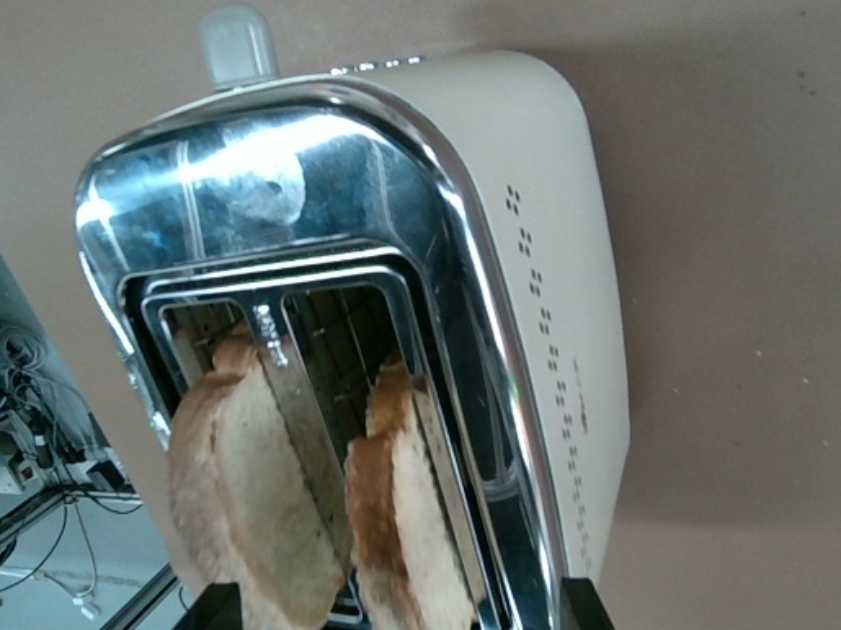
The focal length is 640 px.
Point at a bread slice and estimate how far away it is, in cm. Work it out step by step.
Pixel: (250, 526)
Edges: (201, 379), (288, 629)
Size in the image = sqrt((288 - 201)**2 + (629 - 379)**2) = 265 px
True size ~ 8.8 cm
Depth = focal length * true size / size in the image = 640 * 8.8 / 265 = 21.3 cm
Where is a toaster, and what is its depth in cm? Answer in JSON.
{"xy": [363, 212], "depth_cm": 16.5}
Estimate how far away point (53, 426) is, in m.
1.773
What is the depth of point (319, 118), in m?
0.159
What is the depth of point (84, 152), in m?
0.423
